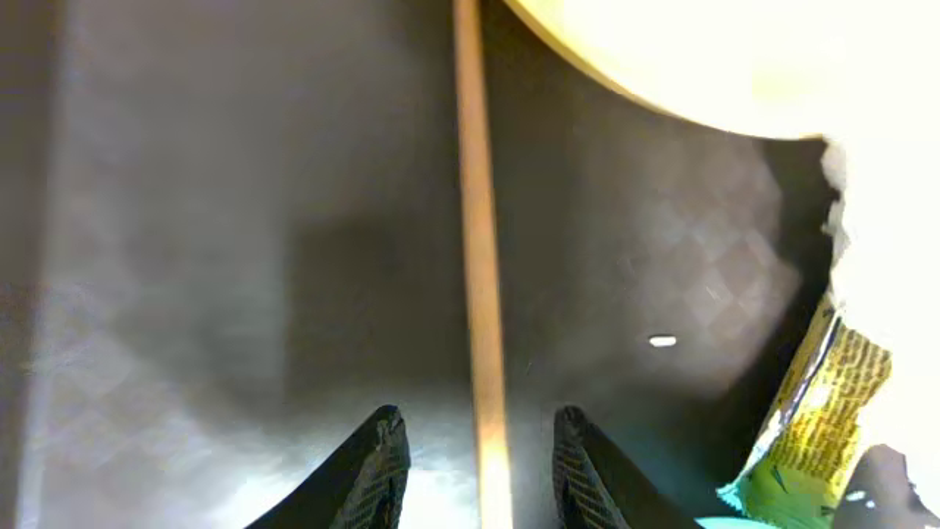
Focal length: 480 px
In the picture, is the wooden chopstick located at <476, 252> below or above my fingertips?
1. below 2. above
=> 2
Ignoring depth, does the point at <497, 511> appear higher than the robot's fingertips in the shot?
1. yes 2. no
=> 2
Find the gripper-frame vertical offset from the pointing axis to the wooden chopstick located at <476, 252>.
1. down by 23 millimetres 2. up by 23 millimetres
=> 2
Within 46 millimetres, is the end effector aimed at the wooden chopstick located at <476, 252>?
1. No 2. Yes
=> 2
